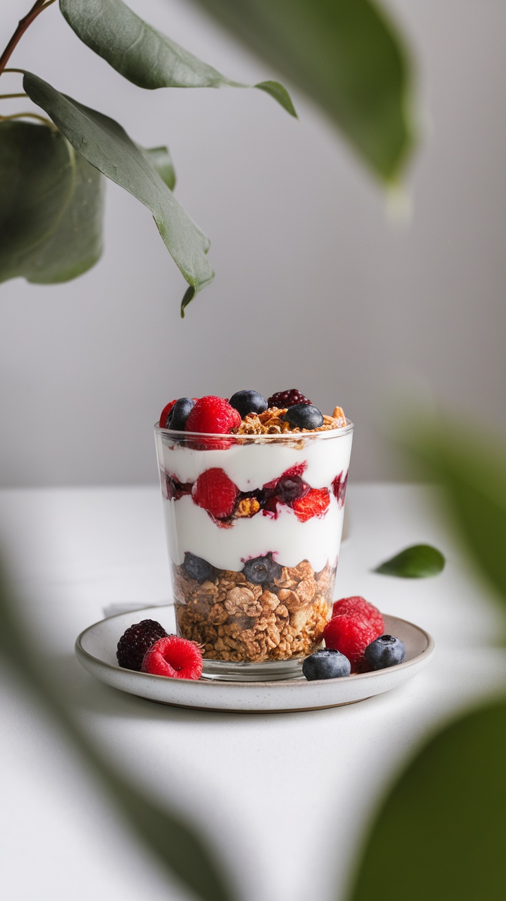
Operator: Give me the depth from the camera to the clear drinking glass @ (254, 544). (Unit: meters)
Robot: around 0.584 meters
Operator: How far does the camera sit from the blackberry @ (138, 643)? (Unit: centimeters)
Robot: around 58.9 centimeters
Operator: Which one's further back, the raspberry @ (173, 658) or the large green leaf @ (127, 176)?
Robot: the raspberry
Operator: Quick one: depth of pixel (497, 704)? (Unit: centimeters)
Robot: around 24.1 centimeters
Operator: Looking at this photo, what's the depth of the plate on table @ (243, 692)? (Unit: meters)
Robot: around 0.543 meters
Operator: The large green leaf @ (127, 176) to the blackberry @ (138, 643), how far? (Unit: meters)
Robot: around 0.227 meters
